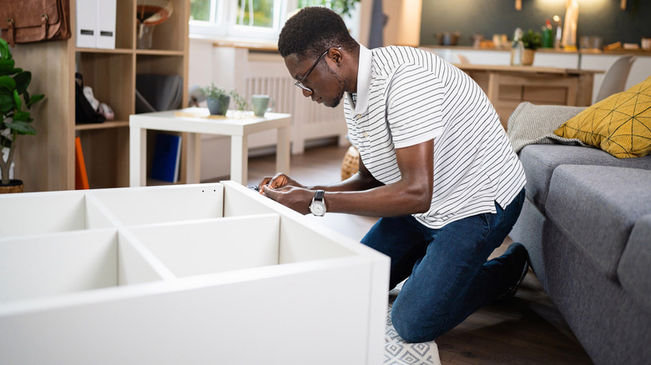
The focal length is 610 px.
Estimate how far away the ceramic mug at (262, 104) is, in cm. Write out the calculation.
Edges: (262, 94), (262, 117)
Physical span: about 11.0 cm
Span in pixels = 117 - 94 = 23 px
Distance = focal length * physical span / span in pixels = 610 * 11.0 / 23 = 291.7 cm
